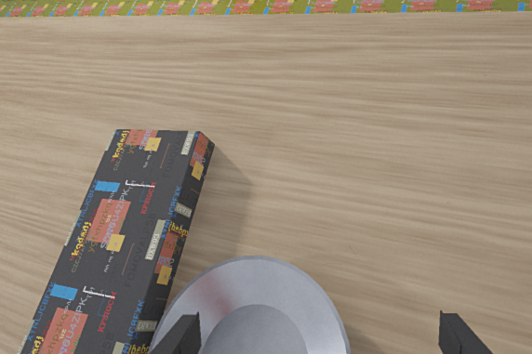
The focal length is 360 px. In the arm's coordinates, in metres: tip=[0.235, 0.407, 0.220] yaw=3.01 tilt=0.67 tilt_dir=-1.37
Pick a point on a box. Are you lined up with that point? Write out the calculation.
Box: at (111, 274)
Spot straight below the gripper: (364, 330)
Offset right in the image ≈ -0.200 m
Offset up in the image ≈ 0.042 m
Image right, in the arm's axes = (cos(yaw), sin(yaw)) = (cos(3.01), sin(3.01)) = (-0.991, 0.131)
Image up, in the arm's axes = (-sin(yaw), cos(yaw)) = (-0.131, -0.991)
Move = offset right × image right + offset up × image up = -0.200 × (-0.991, 0.131) + 0.042 × (-0.131, -0.991) = (0.193, -0.068) m
Goal = tip + move = (0.235, 0.407) + (0.193, -0.068) = (0.428, 0.339) m
Length of the move = √(0.193² + (-0.068)²) = 0.205 m
Lined up (within 0.02 m)? 0.205 ≥ 0.02, so no
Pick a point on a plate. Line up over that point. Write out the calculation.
Plate: at (262, 341)
Spot straight below the gripper: (364, 330)
Offset right in the image ≈ -0.075 m
Offset up in the image ≈ -0.007 m
Image right, in the arm's axes = (cos(yaw), sin(yaw)) = (cos(3.01), sin(3.01)) = (-0.991, 0.131)
Image up, in the arm's axes = (-sin(yaw), cos(yaw)) = (-0.131, -0.991)
Move = offset right × image right + offset up × image up = -0.075 × (-0.991, 0.131) + (-0.007) × (-0.131, -0.991) = (0.075, -0.003) m
Goal = tip + move = (0.235, 0.407) + (0.075, -0.003) = (0.310, 0.404) m
Length of the move = √(0.075² + (-0.003)²) = 0.075 m
Lined up before moving (within 0.02 m)? 0.075 ≥ 0.02, so no
